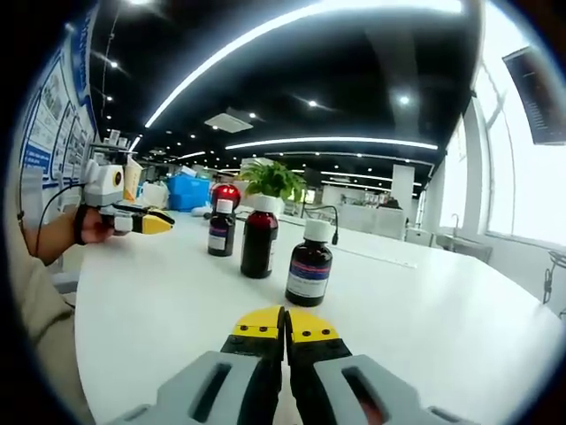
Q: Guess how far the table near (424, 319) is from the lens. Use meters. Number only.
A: 0.169
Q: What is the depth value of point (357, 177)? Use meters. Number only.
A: 5.044
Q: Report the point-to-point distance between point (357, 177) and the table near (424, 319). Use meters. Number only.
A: 5.335
